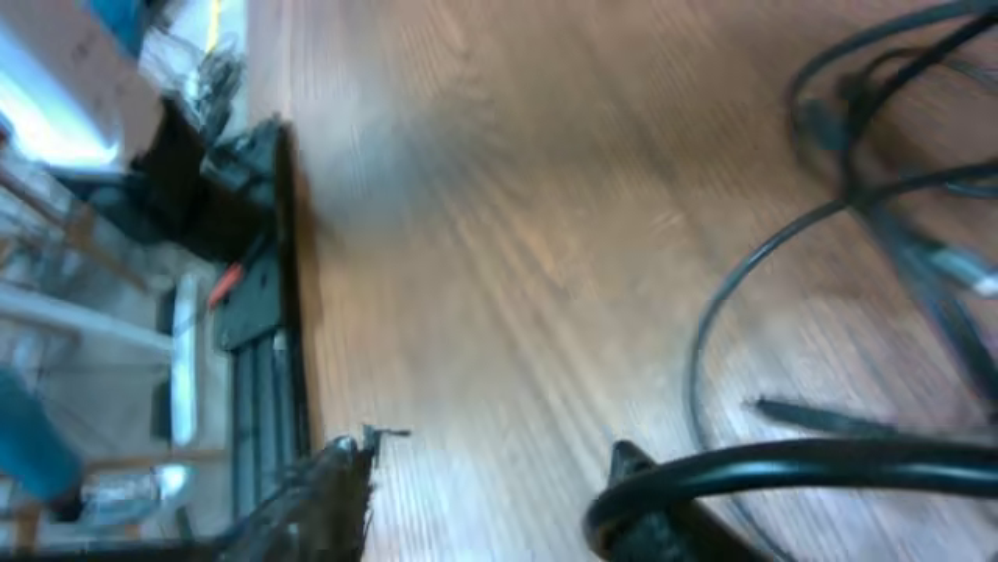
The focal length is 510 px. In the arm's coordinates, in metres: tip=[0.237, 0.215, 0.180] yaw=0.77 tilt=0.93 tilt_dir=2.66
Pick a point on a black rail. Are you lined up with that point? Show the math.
Black rail: pixel (262, 422)
Going straight down, the gripper lands at: (640, 496)
Error right in the picture ≈ -0.253 m
Error up in the picture ≈ 0.049 m
Picture right, in the arm's axes = (cos(yaw), sin(yaw)) = (cos(0.77), sin(0.77)) = (0.718, 0.696)
Picture up, in the arm's axes = (-sin(yaw), cos(yaw)) = (-0.696, 0.718)
Move = error right × picture right + error up × picture up = -0.253 × (0.718, 0.696) + 0.049 × (-0.696, 0.718) = (-0.216, -0.141) m
Target = tip + move = (0.237, 0.215) + (-0.216, -0.141) = (0.021, 0.074) m
Distance to move = √((-0.216)² + (-0.141)²) = 0.258 m
Lined up (within 0.02 m)? 0.258 ≥ 0.02, so no
